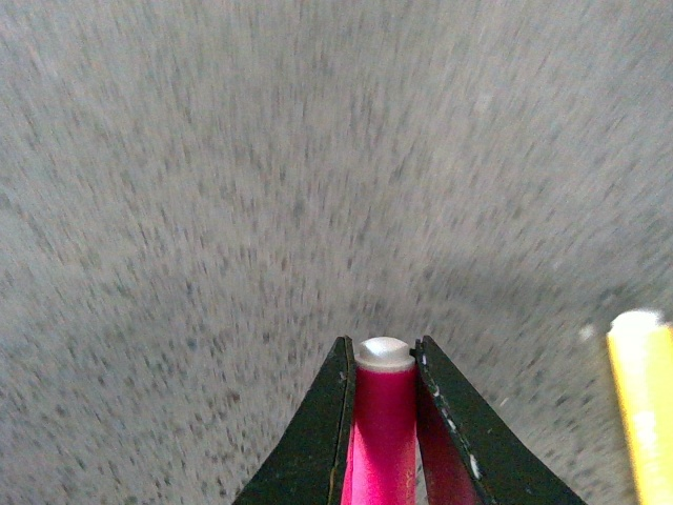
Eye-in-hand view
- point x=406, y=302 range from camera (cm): 14
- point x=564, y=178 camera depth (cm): 14
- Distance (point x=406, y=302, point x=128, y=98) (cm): 14
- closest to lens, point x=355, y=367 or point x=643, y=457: point x=355, y=367
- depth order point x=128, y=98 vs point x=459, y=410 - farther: point x=128, y=98
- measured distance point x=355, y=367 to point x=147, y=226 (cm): 11
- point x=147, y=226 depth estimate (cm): 16
